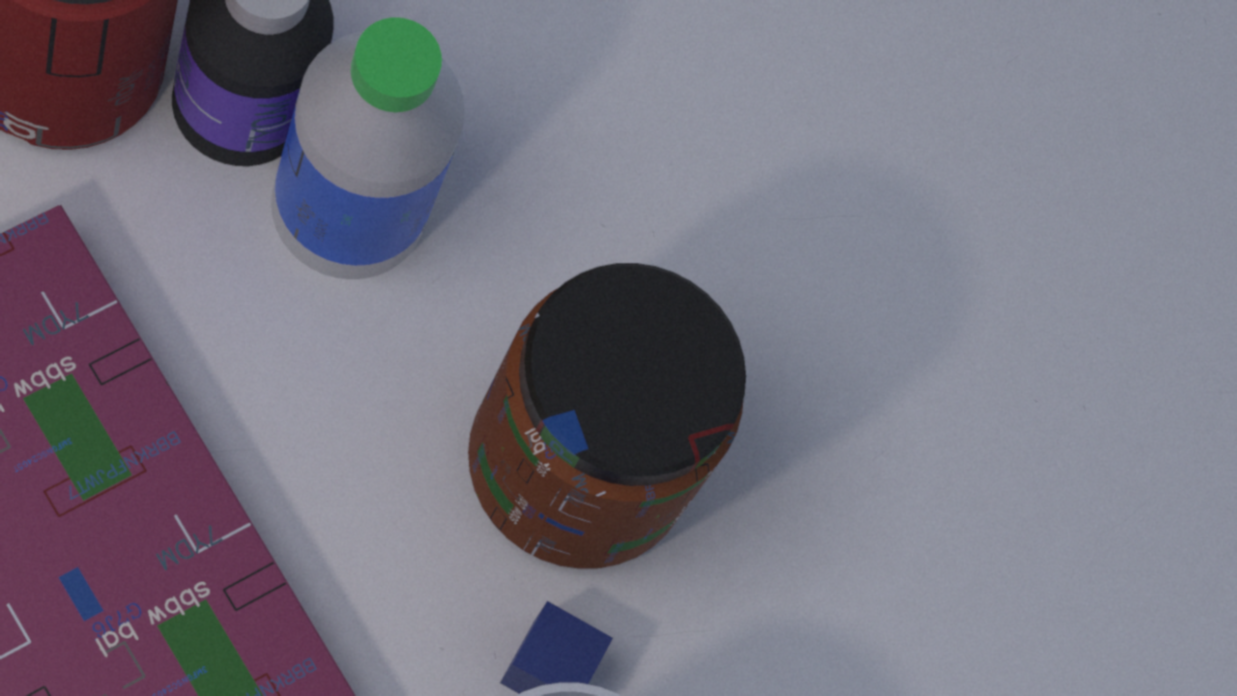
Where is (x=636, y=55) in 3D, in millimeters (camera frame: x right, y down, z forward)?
(7, -115, 1370)

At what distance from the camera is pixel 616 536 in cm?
125.1

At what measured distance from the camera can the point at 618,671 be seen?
50.55 inches

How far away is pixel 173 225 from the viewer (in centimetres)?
130.8

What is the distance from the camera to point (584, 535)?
4.098ft

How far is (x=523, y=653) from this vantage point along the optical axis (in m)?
1.250

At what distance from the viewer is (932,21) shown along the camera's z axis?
140.1 cm

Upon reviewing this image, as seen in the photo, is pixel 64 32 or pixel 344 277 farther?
pixel 344 277

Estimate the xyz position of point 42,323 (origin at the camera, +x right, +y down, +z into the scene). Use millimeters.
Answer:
(-207, -9, 1254)

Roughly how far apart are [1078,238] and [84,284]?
0.394 meters

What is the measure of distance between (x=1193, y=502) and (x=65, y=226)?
44.4 cm

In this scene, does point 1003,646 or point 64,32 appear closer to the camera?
point 64,32

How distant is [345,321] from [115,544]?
0.133 meters

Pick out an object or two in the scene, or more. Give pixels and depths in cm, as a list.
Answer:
- jar (607, 415): 119.7 cm
- cube (556, 652): 125.3 cm

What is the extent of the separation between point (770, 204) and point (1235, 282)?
19.0 centimetres

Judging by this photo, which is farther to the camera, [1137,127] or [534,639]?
[1137,127]

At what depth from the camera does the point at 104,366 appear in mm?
1253

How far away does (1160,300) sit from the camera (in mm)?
1379
